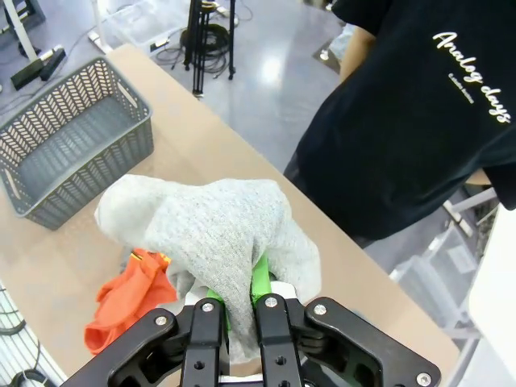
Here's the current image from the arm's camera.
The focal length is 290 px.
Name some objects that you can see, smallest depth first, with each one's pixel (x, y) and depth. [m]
- orange glove: [144, 285]; 0.395 m
- gray plastic basket: [67, 146]; 0.540 m
- clear plastic bin: [439, 280]; 1.409 m
- black coiled cable: [216, 47]; 1.848 m
- clear plastic bin: [142, 24]; 1.853 m

